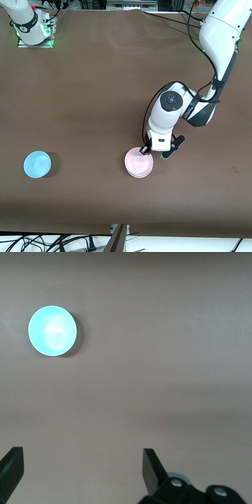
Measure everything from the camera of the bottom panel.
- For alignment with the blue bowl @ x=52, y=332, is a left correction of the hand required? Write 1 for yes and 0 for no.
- 1
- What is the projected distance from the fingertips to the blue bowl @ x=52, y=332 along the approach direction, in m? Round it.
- Approximately 0.39 m.
